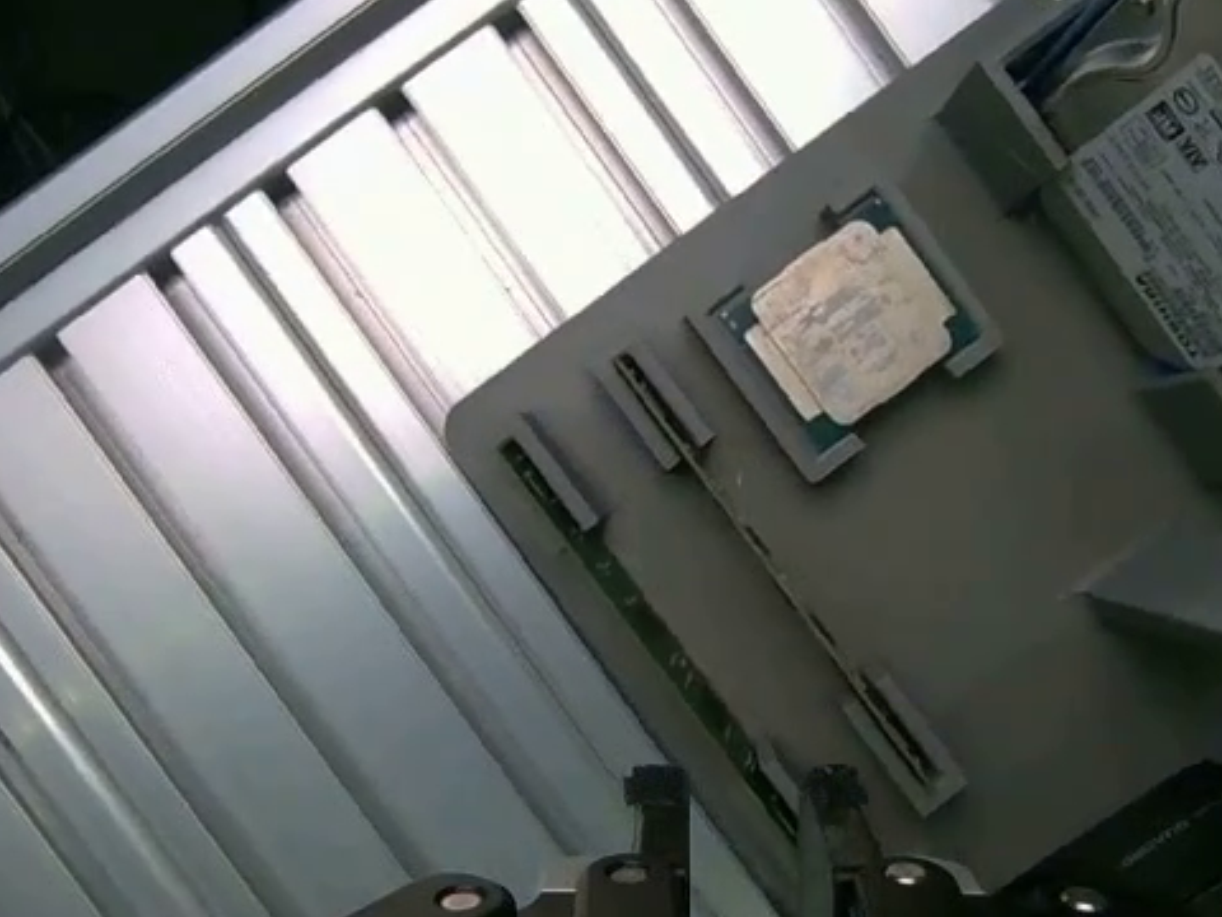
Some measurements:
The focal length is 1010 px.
width of the processor chip located at (856,314)?
A: 14.8 inches
B: 1.9 inches
C: 7.5 inches
D: 3.8 inches
B
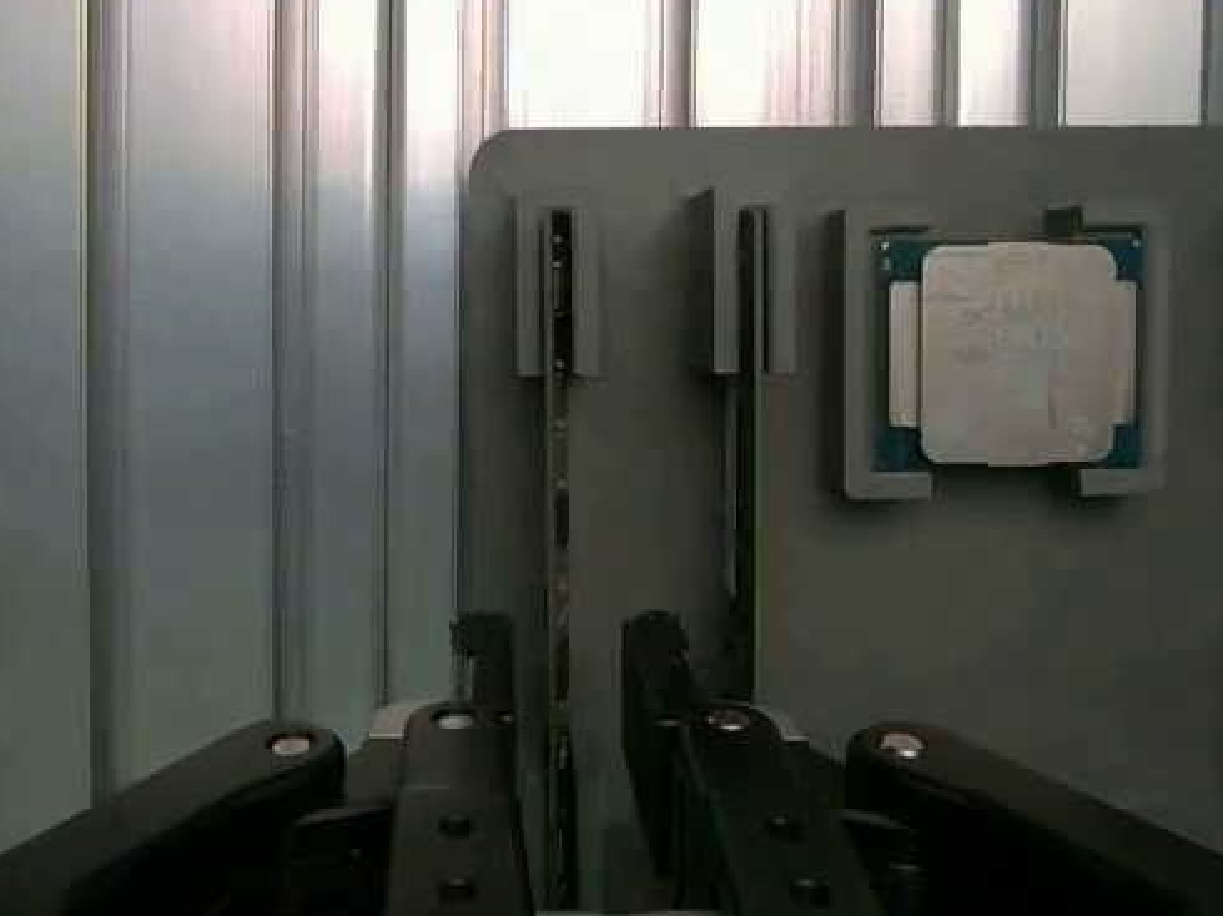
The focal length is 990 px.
width of the square silver-topped processor?
A: 1.6 inches
B: 0.7 inches
A
